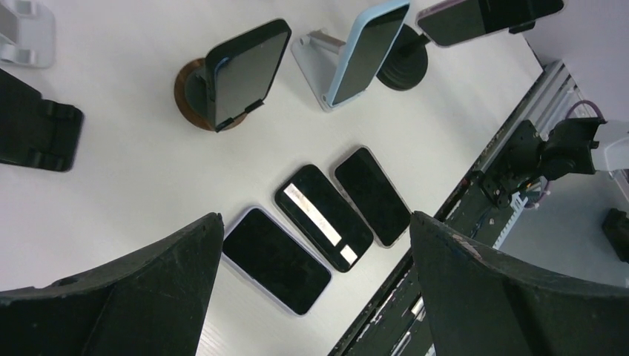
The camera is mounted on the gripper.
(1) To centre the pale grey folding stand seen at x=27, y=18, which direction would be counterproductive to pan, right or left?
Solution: Right.
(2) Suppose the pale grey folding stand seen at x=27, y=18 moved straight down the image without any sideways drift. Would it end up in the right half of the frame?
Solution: No.
